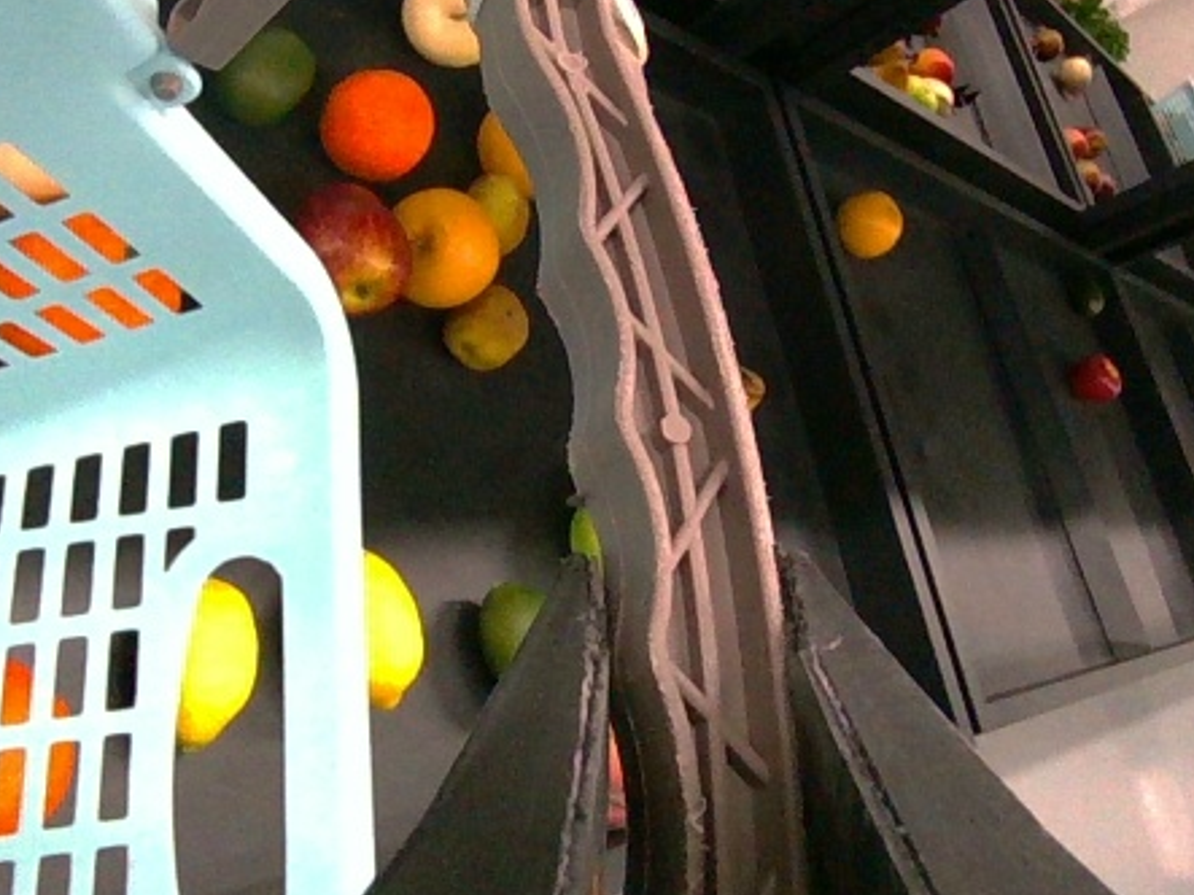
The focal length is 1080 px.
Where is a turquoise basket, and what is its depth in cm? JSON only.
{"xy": [41, 384], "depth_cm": 29.6}
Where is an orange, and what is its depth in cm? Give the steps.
Location: (378, 117)
Edge pixels: (322, 125), (432, 125)
Apparent size = 432 − 322 = 110 px
True size ≈ 7.4 cm
Distance = focal length × true size / apparent size = 1080 × 7.4 / 110 = 72.7 cm
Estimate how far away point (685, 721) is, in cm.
8.1
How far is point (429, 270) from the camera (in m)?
0.720
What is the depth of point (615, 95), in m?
0.117
